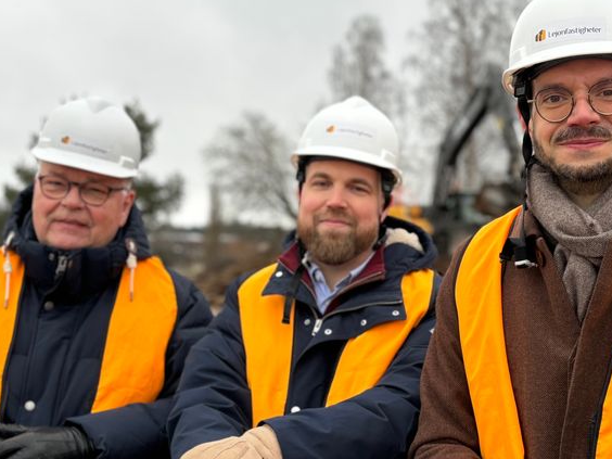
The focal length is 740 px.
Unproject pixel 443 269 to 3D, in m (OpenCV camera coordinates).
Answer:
(2.65, 0.77, 14.20)

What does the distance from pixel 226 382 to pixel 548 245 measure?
3.90 ft

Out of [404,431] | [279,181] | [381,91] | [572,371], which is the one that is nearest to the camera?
[572,371]

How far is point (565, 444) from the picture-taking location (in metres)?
1.84

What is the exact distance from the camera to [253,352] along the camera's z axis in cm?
265

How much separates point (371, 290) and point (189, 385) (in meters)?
0.72

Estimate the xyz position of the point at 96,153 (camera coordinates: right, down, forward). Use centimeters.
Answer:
(-90, -33, 326)

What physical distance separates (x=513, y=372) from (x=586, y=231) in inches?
16.9

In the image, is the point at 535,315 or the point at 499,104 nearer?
the point at 535,315

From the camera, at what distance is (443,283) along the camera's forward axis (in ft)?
7.59

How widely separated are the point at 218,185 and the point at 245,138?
314cm

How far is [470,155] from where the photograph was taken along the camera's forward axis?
24.8 meters

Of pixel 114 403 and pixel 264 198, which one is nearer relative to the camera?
pixel 114 403

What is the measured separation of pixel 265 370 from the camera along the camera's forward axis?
102 inches

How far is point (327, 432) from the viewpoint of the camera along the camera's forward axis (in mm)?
2186

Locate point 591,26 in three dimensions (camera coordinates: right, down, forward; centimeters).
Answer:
(81, -58, 208)

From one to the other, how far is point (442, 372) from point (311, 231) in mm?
917

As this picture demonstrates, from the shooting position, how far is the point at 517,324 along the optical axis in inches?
79.8

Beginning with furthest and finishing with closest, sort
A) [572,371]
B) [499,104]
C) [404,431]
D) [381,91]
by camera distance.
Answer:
[381,91] → [499,104] → [404,431] → [572,371]

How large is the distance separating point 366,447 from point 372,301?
56cm

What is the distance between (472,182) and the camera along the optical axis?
81.5 feet

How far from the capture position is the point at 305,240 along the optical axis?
2.91 m

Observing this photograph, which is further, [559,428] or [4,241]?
[4,241]
